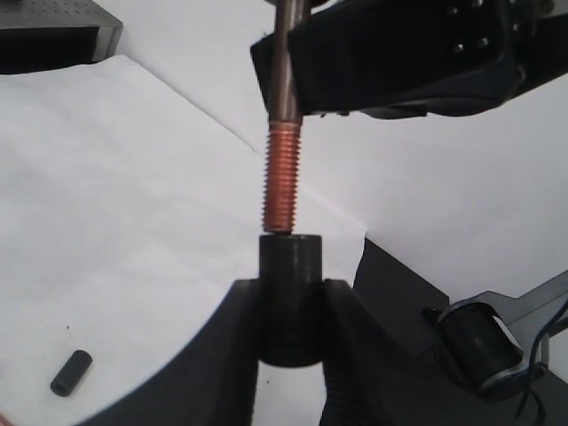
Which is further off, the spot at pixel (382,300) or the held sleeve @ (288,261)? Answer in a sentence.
Looking at the spot at pixel (382,300) and the held sleeve @ (288,261), the one further back is the spot at pixel (382,300).
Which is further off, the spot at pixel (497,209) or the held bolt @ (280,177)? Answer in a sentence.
Looking at the spot at pixel (497,209) and the held bolt @ (280,177), the one further back is the spot at pixel (497,209).
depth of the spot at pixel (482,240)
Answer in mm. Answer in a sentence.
The z-distance from the camera to the spot at pixel (482,240) is 735 millimeters.
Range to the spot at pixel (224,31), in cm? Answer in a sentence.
The z-distance from the camera to the spot at pixel (224,31) is 76.8 centimeters.
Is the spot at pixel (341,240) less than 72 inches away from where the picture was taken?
Yes.
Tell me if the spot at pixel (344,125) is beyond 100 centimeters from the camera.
No.
